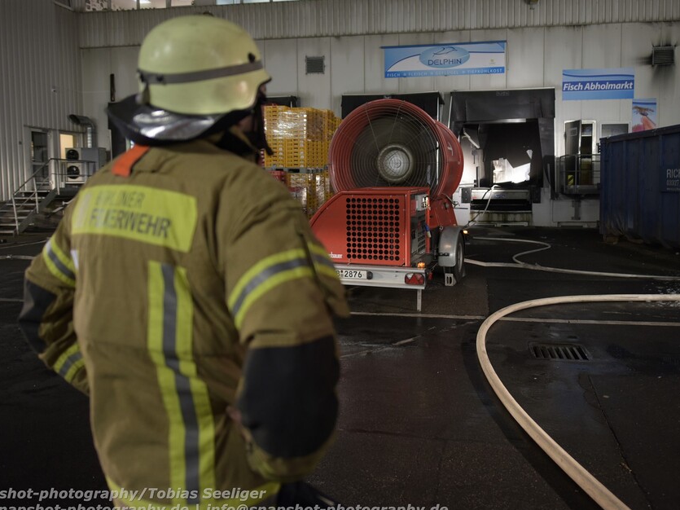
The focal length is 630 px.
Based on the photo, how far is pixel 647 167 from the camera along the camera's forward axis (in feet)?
44.7

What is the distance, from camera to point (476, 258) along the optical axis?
41.5ft

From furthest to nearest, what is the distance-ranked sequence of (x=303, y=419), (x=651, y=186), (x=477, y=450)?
(x=651, y=186)
(x=477, y=450)
(x=303, y=419)

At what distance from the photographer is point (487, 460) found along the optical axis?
368 centimetres

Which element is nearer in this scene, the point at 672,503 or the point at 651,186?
the point at 672,503

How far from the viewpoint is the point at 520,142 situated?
21.5m

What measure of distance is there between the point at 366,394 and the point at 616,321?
371cm

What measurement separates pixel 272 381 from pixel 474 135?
2104cm

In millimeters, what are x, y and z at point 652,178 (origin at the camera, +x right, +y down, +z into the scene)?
(6643, -1617, 13379)

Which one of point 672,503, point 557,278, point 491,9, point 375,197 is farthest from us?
point 491,9

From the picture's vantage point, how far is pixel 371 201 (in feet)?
24.4

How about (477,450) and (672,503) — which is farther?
(477,450)

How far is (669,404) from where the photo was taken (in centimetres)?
456

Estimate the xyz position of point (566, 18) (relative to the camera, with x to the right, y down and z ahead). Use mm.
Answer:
(7073, -7390, 19661)

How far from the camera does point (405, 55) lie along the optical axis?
67.6ft

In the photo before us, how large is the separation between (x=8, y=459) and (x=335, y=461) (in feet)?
6.44

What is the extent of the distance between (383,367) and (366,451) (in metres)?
1.75

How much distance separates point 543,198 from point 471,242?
577cm

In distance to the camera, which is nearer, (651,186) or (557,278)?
(557,278)

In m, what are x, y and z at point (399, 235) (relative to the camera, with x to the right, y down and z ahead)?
(0.69, -0.22, 7.34)

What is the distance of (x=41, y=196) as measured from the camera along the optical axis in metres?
19.8

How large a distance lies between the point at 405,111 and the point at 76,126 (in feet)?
57.2

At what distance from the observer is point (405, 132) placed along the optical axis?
8.55m
